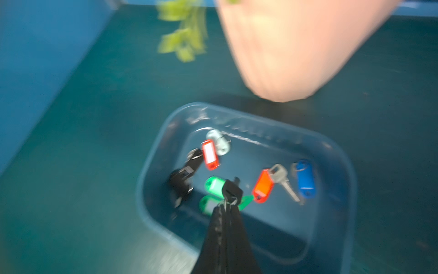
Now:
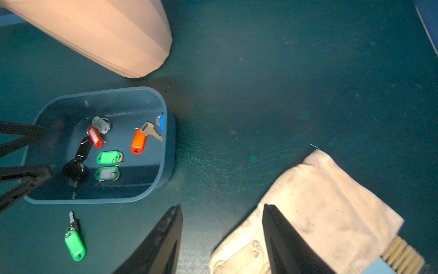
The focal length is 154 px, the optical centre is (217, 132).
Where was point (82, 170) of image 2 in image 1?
[189, 190]
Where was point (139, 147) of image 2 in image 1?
[263, 195]
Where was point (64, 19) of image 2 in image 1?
[297, 28]
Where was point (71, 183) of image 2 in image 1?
[173, 197]
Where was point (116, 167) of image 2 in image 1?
hidden
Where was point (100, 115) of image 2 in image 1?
[219, 129]
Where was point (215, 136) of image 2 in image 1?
[384, 234]
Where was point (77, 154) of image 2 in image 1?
[186, 165]
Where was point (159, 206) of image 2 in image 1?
out of view
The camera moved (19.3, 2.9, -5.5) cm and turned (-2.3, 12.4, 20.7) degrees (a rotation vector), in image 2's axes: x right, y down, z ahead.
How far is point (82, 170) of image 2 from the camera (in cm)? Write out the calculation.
Match in image 1: (189, 190)
Lens distortion: small
Corrected for the turn = (189, 190) rotated by (2.3, -12.4, -20.7) degrees = (177, 198)
Shift in x = 177 - 82 = 95 px
Pixels from centre = 177 - 217 = -40 px
Depth = (focal length × move right - pixels from centre × move ahead) / shift = (154 × 19.3 - (-40) × (-5.5)) / 95 = (2972.2 - 220) / 95 = 2752.2 / 95 = 29.0 cm
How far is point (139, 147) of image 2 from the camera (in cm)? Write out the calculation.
Match in image 1: (263, 195)
Lens distortion: small
Corrected for the turn = (263, 195) rotated by (2.3, -12.4, -20.7) degrees = (245, 172)
Shift in x = 245 - 139 = 106 px
Pixels from centre = 245 - 217 = 28 px
Depth = (focal length × move right - pixels from centre × move ahead) / shift = (154 × 19.3 - 28 × (-5.5)) / 106 = (2972.2 - (-154)) / 106 = 3126.2 / 106 = 29.5 cm
